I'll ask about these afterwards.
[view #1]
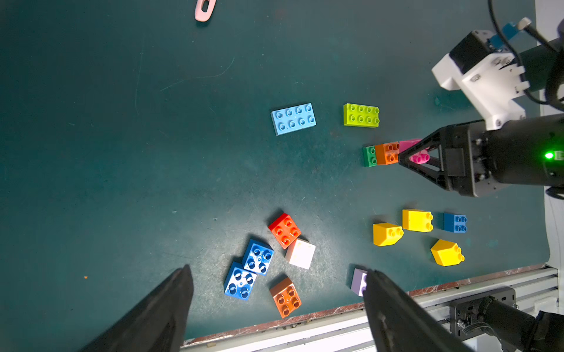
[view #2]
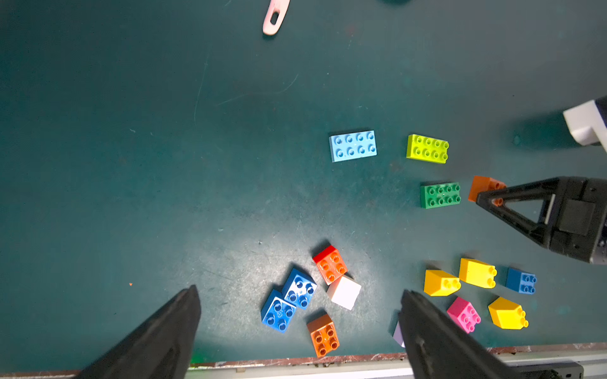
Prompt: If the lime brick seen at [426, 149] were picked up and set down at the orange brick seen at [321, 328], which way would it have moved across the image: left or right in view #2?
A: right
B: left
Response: B

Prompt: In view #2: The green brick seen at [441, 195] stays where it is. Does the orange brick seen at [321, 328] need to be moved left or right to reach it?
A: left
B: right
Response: B

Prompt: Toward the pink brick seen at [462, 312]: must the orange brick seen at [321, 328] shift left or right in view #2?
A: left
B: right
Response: B

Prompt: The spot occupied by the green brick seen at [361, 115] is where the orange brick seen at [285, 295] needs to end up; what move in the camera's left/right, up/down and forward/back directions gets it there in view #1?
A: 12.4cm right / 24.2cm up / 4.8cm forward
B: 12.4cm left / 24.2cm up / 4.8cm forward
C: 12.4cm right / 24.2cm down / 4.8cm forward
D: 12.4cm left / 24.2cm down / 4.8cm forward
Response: A

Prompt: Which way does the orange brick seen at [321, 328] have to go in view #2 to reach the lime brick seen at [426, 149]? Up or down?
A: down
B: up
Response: B

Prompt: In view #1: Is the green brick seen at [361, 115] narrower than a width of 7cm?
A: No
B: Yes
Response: B

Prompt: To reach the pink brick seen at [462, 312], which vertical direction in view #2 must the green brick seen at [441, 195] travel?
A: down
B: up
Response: A

